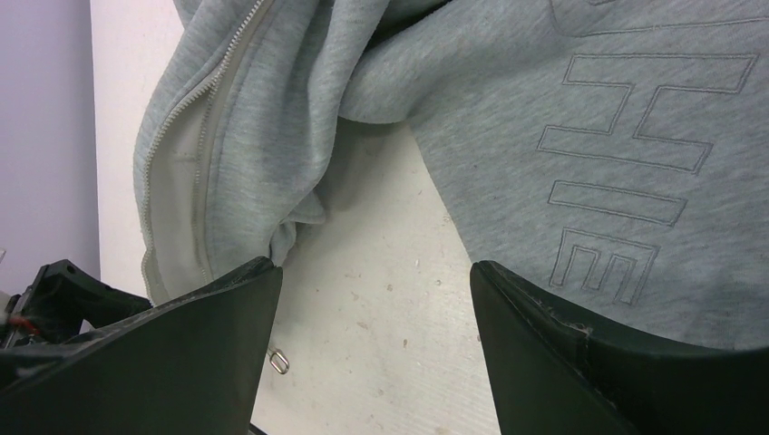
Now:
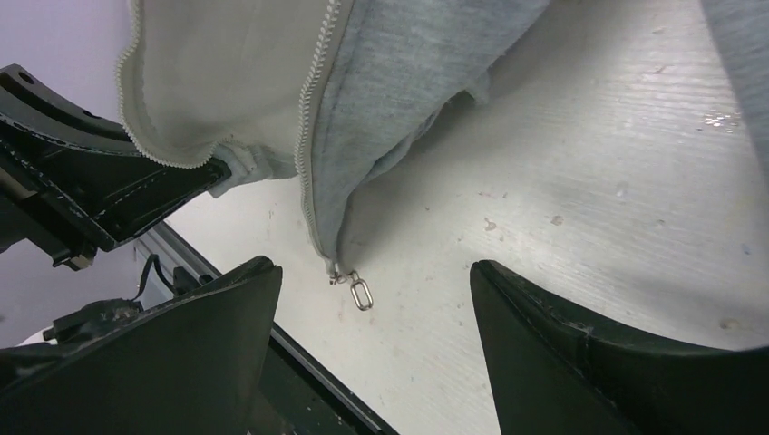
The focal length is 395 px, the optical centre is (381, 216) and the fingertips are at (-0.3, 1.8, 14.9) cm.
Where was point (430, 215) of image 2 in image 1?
[319, 294]
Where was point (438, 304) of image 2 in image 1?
[335, 360]
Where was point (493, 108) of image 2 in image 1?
[342, 218]
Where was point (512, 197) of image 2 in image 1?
[363, 275]
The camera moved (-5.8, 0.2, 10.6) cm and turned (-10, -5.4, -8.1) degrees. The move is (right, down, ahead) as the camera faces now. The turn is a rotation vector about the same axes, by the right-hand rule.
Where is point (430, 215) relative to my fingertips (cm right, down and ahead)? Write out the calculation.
Match in image 1: (319, 294)
Lens distortion: small
Corrected for the turn = (319, 294) rotated by (10, 5.4, 8.1) degrees = (352, 217)
Parallax in x = 352 - 430 = -78 px
Pixels from centre = 352 - 381 = -29 px
Depth = (focal length * move right - pixels from centre * move ahead) / parallax = (395 * (-5.8) - (-29) * 10.6) / (-78) = (-2291 - (-307.4)) / (-78) = -1983.6 / (-78) = 25.4 cm
Right of the camera = (x - centre x) * depth / focal length = (430 - 381) * 25.4 / 395 = 3.2 cm
Down from the camera = (y - centre y) * depth / focal length = (215 - 216) * 25.4 / 395 = -0.1 cm
From the fingertips = (right, down, depth) - fingertips = (3.2, -0.1, 25.4) - (-0.3, 1.8, 14.9) = (3.5, -1.9, 10.5) cm
If I closed now, would that point be between the fingertips? no
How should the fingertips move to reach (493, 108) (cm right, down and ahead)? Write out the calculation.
Match in image 1: (342, 218)
Lens distortion: small
Corrected for the turn = (342, 218) rotated by (10, 5.4, 8.1) degrees = (384, 146)
Parallax in x = 384 - 493 = -109 px
Pixels from centre = 384 - 381 = 3 px
Depth = (focal length * move right - pixels from centre * move ahead) / parallax = (395 * (-5.8) - 3 * 10.6) / (-109) = (-2291 - 31.8) / (-109) = -2322.8 / (-109) = 21.3 cm
Right of the camera = (x - centre x) * depth / focal length = (493 - 381) * 21.3 / 395 = 6.0 cm
Down from the camera = (y - centre y) * depth / focal length = (108 - 216) * 21.3 / 395 = -5.8 cm
From the fingertips = (right, down, depth) - fingertips = (6.0, -5.8, 21.3) - (-0.3, 1.8, 14.9) = (6.3, -7.6, 6.4) cm
If I closed now, would that point be between the fingertips? no
